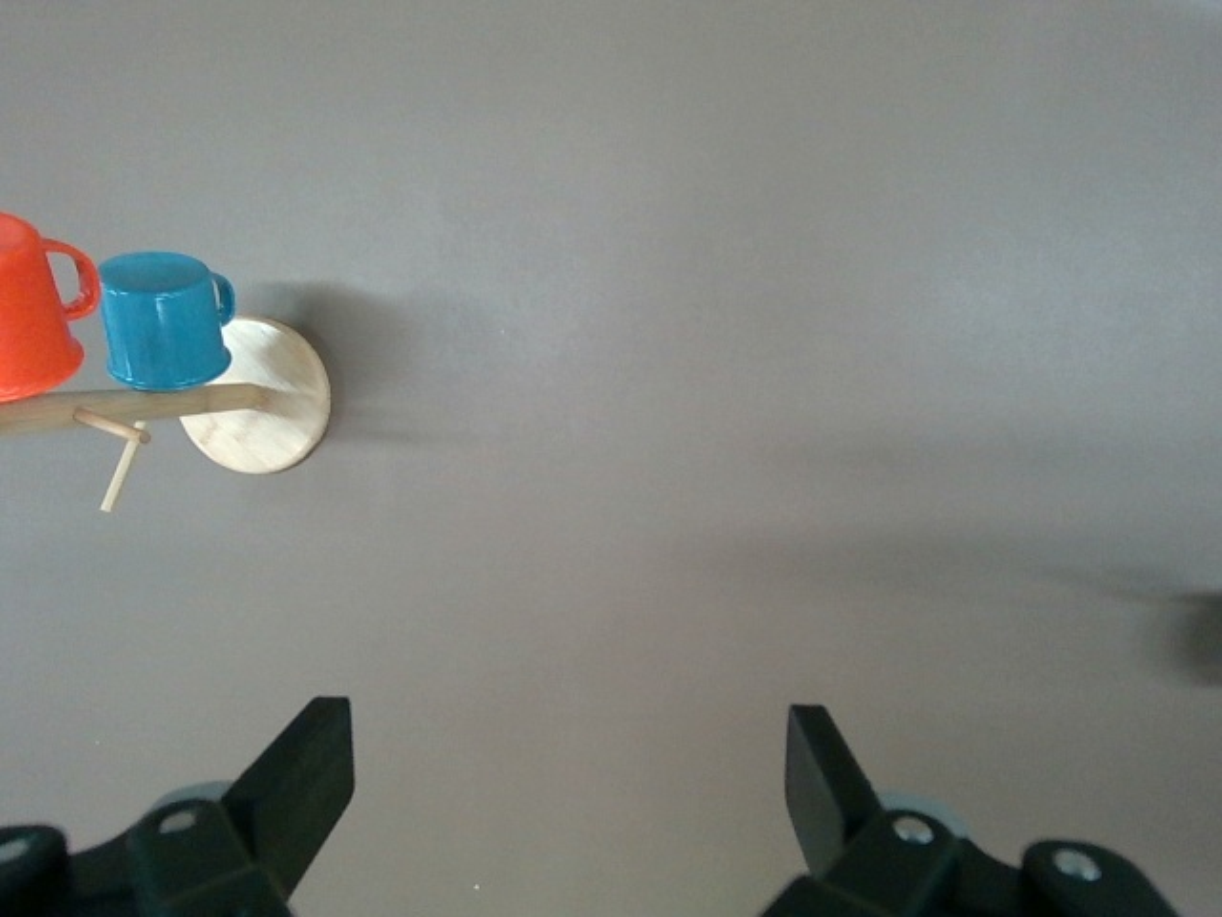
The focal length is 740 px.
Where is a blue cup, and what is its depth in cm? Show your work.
Position in the image: (167, 306)
Endpoints: (167, 253), (167, 390)
Size in pixels = 390 - 253 = 137 px
Physical size ≈ 9.0 cm
Distance = focal length * physical size / size in pixels = 740 * 9.0 / 137 = 48.6 cm
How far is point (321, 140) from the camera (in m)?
0.591
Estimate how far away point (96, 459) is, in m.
0.640
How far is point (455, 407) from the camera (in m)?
0.616
